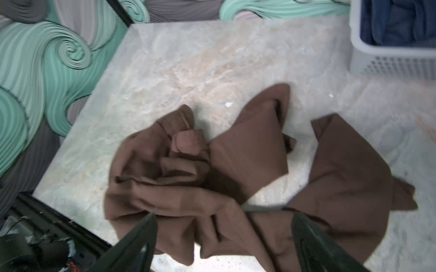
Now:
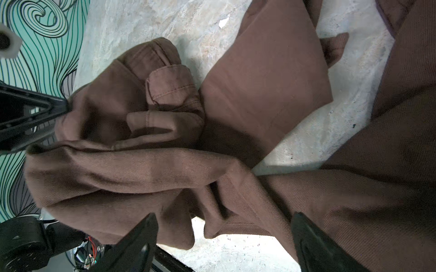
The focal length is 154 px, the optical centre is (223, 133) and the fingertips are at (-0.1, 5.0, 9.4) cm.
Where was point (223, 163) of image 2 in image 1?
[224, 200]
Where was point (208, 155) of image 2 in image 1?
[216, 194]
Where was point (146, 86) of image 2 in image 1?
[173, 139]
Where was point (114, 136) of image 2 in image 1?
[143, 172]
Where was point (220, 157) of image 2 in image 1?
[223, 196]
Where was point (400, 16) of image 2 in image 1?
[320, 133]
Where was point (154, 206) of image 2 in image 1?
[178, 226]
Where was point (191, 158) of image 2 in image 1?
[205, 195]
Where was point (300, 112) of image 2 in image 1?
[272, 176]
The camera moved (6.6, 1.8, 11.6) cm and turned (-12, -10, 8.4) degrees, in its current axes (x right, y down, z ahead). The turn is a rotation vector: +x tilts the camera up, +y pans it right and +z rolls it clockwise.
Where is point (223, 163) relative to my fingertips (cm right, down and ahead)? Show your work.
In image 1: (224, 200)
Lens distortion: small
Corrected for the turn = (224, 200) rotated by (12, 10, -8.4) degrees = (257, 163)
Shift in x = 257 - 223 = 34 px
Pixels from centre = 257 - 223 = 34 px
Depth = (focal length * move right - pixels from centre * move ahead) / shift = (154 * 6.6 - 34 * 11.6) / 34 = (1016.4 - 394.4) / 34 = 622 / 34 = 18.3 cm
Right of the camera ~ -0.1 cm
Down from the camera ~ 3.3 cm
From the fingertips = (right, down, depth) - fingertips = (-0.1, 3.3, 18.3) - (-0.1, 5.0, 9.4) = (0.0, -1.7, 8.9) cm
Between the fingers? no
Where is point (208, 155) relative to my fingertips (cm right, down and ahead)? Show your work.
In image 1: (216, 194)
Lens distortion: small
Corrected for the turn = (216, 194) rotated by (12, 10, -8.4) degrees = (249, 158)
Shift in x = 249 - 208 = 41 px
Pixels from centre = 249 - 223 = 26 px
Depth = (focal length * move right - pixels from centre * move ahead) / shift = (154 * 6.6 - 26 * 11.6) / 41 = (1016.4 - 301.6) / 41 = 714.8 / 41 = 17.4 cm
Right of the camera ~ -1.7 cm
Down from the camera ~ 2.3 cm
From the fingertips = (right, down, depth) - fingertips = (-1.7, 2.3, 17.4) - (-0.1, 5.0, 9.4) = (-1.6, -2.7, 8.0) cm
Between the fingers? no
